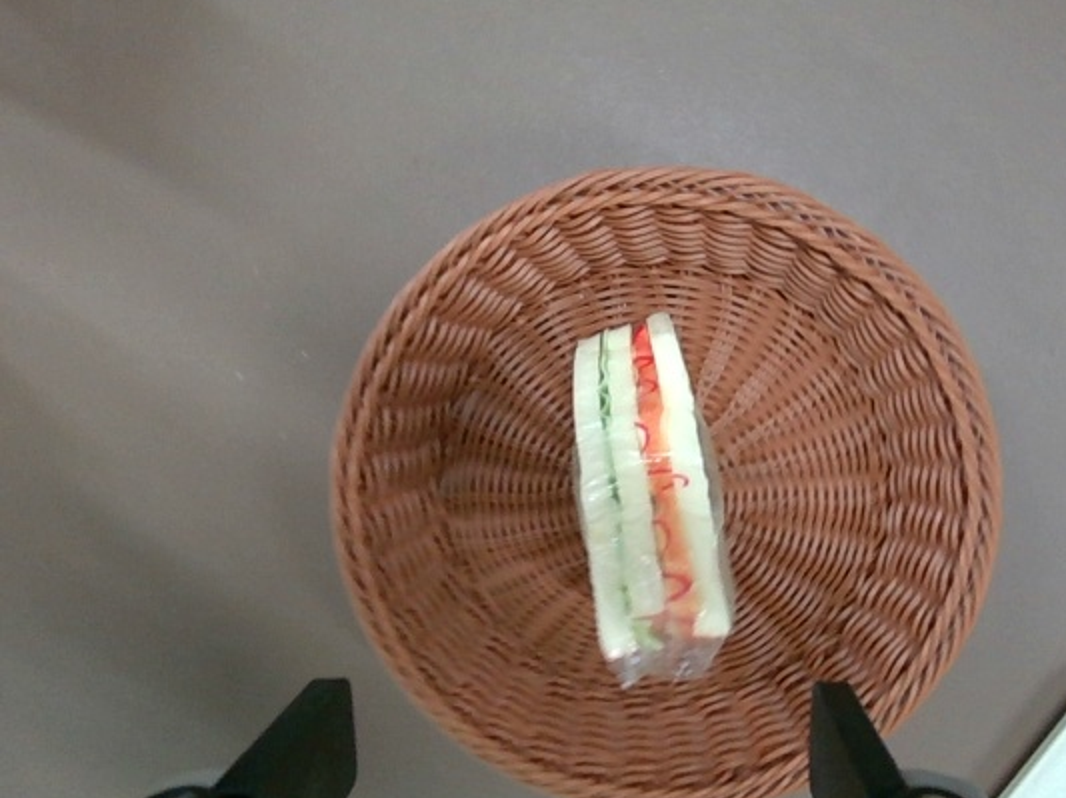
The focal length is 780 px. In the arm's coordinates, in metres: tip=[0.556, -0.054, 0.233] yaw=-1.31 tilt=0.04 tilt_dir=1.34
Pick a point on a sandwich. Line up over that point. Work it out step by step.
Sandwich: pixel (649, 505)
Where the gripper would land: (621, 539)
Error right in the picture: about 0.009 m
Error up in the picture: about 0.010 m
Picture right, in the arm's axes = (cos(yaw), sin(yaw)) = (cos(-1.31), sin(-1.31)) = (0.258, -0.966)
Picture up, in the arm's axes = (-sin(yaw), cos(yaw)) = (0.966, 0.258)
Move = error right * picture right + error up * picture up = 0.009 * (0.258, -0.966) + 0.010 * (0.966, 0.258) = (0.012, -0.006) m
Target = tip + move = (0.556, -0.054) + (0.012, -0.006) = (0.568, -0.060) m
Distance to move = sqrt(0.012^2 + (-0.006)^2) = 0.013 m
Already lined up (within 0.02 m)? 0.013 < 0.02, so yes
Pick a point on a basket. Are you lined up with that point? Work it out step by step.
Basket: pixel (841, 455)
Where the gripper would land: (621, 539)
Error right in the picture: about 0.099 m
Error up in the picture: about 0.015 m
Picture right, in the arm's axes = (cos(yaw), sin(yaw)) = (cos(-1.31), sin(-1.31)) = (0.258, -0.966)
Picture up, in the arm's axes = (-sin(yaw), cos(yaw)) = (0.966, 0.258)
Move = error right * picture right + error up * picture up = 0.099 * (0.258, -0.966) + 0.015 * (0.966, 0.258) = (0.040, -0.092) m
Target = tip + move = (0.556, -0.054) + (0.040, -0.092) = (0.596, -0.146) m
Distance to move = sqrt(0.040^2 + (-0.092)^2) = 0.100 m
Lined up (within 0.02 m)? 0.100 >= 0.02, so no
